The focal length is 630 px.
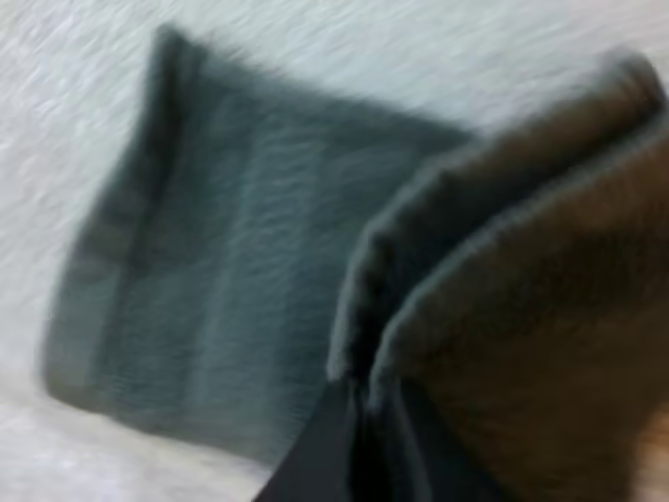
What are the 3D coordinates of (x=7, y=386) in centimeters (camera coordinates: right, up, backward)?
(-13.5, -5.1, -25.9)

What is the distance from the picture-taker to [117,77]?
246mm

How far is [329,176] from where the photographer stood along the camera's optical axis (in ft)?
0.539

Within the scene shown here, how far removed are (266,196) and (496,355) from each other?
0.071 meters

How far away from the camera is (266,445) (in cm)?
16.7

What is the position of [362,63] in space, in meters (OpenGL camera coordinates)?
(0.007, 0.069, -0.223)

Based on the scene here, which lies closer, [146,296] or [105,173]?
[146,296]

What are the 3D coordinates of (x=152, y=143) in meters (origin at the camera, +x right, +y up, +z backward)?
(-0.059, 0.036, -0.199)

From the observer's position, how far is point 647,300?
146mm

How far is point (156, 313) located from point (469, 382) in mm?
87

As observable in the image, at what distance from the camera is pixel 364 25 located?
0.222 metres

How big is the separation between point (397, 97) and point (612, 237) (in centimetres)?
9.9

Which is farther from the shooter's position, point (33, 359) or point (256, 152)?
point (33, 359)

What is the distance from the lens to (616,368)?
14.7 centimetres

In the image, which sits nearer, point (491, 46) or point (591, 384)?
point (591, 384)

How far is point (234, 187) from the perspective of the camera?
0.557ft

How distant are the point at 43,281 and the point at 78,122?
2.53 inches

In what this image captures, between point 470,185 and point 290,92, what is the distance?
97 mm

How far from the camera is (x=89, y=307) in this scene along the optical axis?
0.181m

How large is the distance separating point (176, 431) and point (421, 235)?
9.5cm

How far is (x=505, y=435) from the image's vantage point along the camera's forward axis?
5.65 inches
